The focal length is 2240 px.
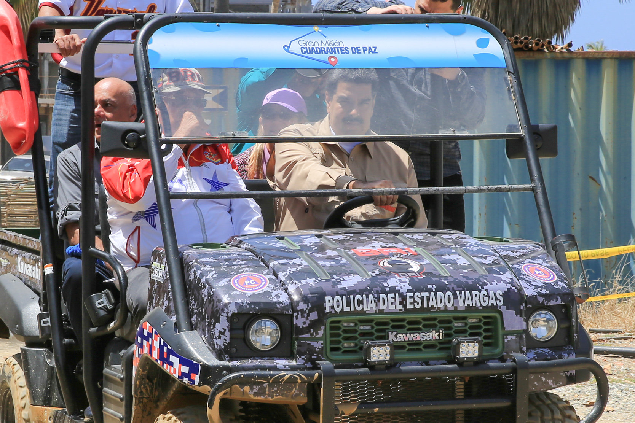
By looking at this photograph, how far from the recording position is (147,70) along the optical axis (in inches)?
318

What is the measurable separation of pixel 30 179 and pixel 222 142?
121 ft

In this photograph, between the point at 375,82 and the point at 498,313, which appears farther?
the point at 375,82

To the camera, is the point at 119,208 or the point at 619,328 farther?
the point at 619,328

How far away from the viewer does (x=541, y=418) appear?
7.73 m

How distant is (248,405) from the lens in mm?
7765

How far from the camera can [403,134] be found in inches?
339

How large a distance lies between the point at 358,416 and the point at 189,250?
3.22ft

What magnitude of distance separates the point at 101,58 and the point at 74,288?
1.69 m

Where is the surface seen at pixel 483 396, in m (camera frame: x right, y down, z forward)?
(0.55, 0.61, 7.34)

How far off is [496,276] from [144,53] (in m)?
1.61

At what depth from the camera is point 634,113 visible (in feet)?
69.9

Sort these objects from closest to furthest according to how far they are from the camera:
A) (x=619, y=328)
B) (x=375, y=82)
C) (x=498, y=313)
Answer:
(x=498, y=313) < (x=375, y=82) < (x=619, y=328)

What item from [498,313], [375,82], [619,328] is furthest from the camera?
[619,328]

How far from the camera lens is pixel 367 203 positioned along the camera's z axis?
8842 millimetres

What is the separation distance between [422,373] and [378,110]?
1.83 m

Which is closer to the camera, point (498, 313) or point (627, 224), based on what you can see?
point (498, 313)

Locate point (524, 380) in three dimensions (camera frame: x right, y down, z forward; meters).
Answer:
(0.67, 0.54, 7.20)

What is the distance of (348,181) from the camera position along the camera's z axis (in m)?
8.96

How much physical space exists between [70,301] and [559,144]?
1339 cm

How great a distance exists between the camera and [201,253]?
763 cm

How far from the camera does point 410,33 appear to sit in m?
8.81

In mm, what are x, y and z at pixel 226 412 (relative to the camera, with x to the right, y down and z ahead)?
(-298, 657, 7328)
